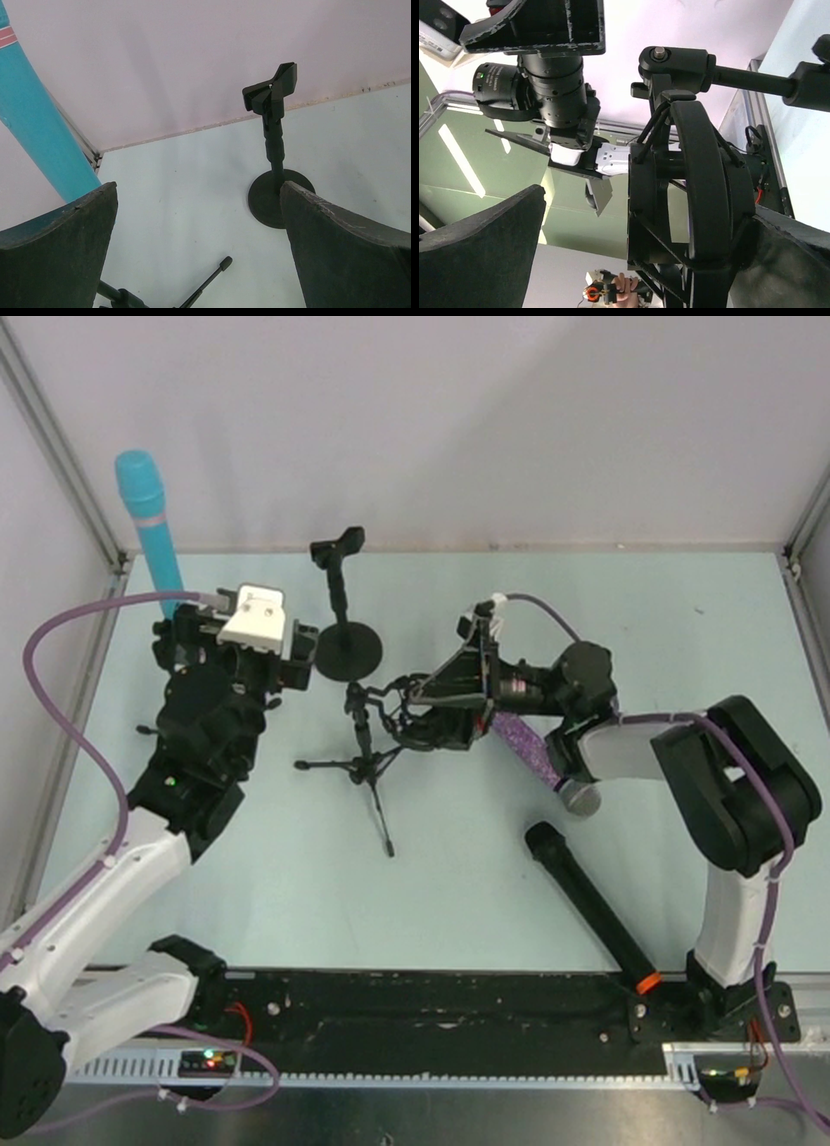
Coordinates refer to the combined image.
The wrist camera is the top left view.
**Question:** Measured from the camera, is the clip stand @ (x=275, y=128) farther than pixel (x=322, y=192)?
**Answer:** no

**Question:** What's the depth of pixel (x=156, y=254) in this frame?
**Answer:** around 0.460 metres

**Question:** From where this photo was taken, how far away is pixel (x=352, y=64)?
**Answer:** around 0.559 metres

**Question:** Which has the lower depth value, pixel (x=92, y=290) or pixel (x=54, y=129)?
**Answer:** pixel (x=92, y=290)

